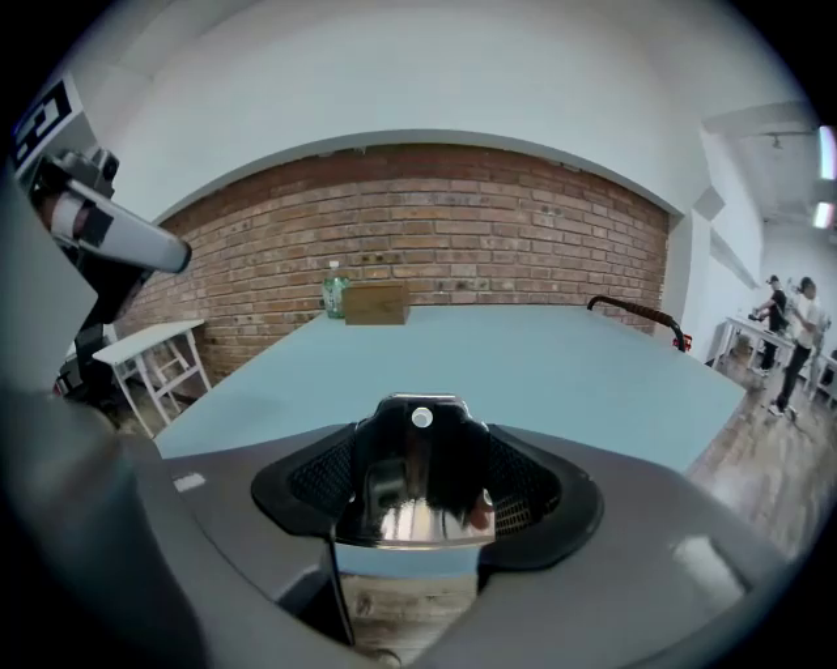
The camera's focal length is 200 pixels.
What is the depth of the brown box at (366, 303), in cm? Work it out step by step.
Physical size ≈ 19.9 cm
Endpoints: (343, 303), (408, 303)
Size in the image = 408 − 343 = 65 px
Distance = focal length × physical size ÷ size in the image = 200 × 19.9 ÷ 65 = 61.2 cm
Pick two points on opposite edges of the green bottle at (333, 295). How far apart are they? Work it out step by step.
Physical size ≈ 16.7 cm
Endpoints: (330, 316), (338, 268)
Size in the image = √((338 − 330)² + (316 − 268)²) = 49 px
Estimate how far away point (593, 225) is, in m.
0.695
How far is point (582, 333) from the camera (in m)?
0.476
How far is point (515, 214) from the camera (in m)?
0.698
